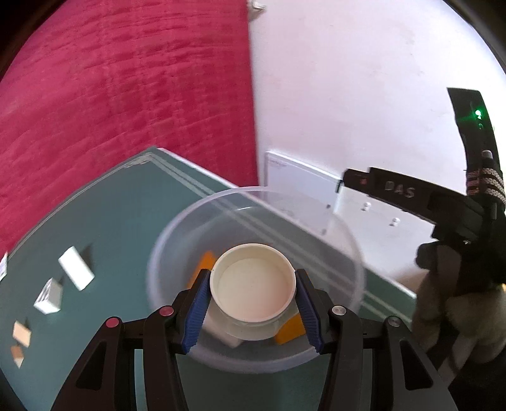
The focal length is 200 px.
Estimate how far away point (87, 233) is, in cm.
26.6
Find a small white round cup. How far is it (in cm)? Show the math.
Position in the image: (252, 279)
Opposite edges: (210, 289), (294, 294)
Span in the image = sqrt((294 - 210)^2 + (294 - 289)^2) = 84 px
Real span ≈ 4.8 cm
Distance = focal length * real span / span in the image = 200 * 4.8 / 84 = 11.4 cm
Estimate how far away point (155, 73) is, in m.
0.420
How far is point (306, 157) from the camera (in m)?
0.811
